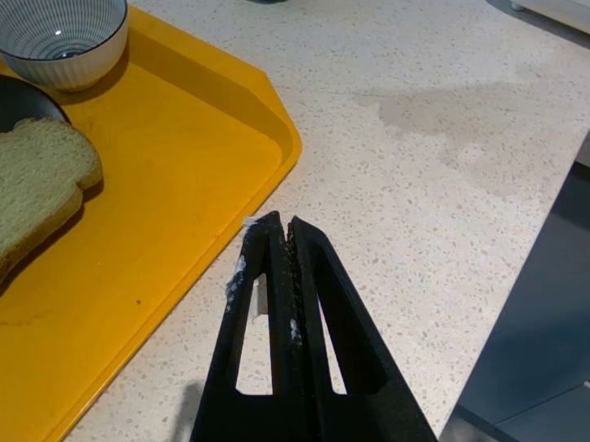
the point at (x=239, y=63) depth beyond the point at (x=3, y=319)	12.1cm
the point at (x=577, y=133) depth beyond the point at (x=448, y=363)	13.1cm
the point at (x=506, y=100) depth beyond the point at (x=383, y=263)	10.9cm
